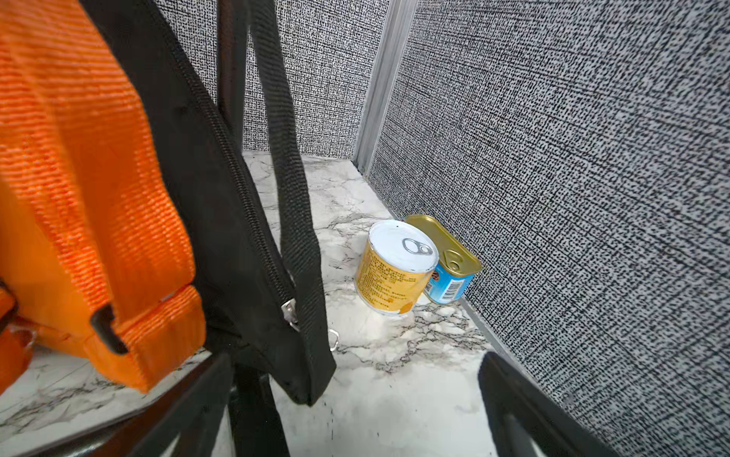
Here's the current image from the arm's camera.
Prompt: How much distance lies between the spot at (610, 387) and the spot at (596, 401), point to point?
a. 3.4 centimeters
b. 2.3 centimeters
c. 7.9 centimeters
d. 5.2 centimeters
Response: b

Prompt: Can you tell if the spot at (346, 91) is more than 80 centimeters away from the camera?
a. Yes
b. No
Response: b

Prompt: Which is at a greater distance from the camera, the spot at (323, 401) or the spot at (545, 303)?
a. the spot at (323, 401)
b. the spot at (545, 303)
Response: b

